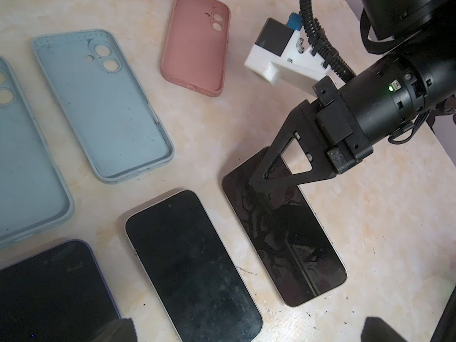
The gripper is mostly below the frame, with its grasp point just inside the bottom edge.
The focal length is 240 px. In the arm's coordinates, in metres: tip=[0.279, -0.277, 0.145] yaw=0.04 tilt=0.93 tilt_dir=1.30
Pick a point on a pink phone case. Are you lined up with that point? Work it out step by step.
Pink phone case: pixel (195, 41)
Spot straight below the gripper: (187, 319)
Error right in the image ≈ -0.019 m (as if seen from straight overhead; perspective puts the point's pixel right of the landing spot)
Error up in the image ≈ 0.306 m
Image right, in the arm's axes = (cos(yaw), sin(yaw)) = (cos(0.04), sin(0.04)) = (0.999, 0.040)
Image up, in the arm's axes = (-sin(yaw), cos(yaw)) = (-0.040, 0.999)
Move = error right · image right + error up · image up = -0.019 · (0.999, 0.040) + 0.306 · (-0.040, 0.999) = (-0.031, 0.305) m
Target = tip + move = (0.279, -0.277) + (-0.031, 0.305) = (0.248, 0.028) m
Length of the move = √((-0.031)² + 0.305²) = 0.307 m
Lined up (within 0.02 m)? 0.307 ≥ 0.02, so no
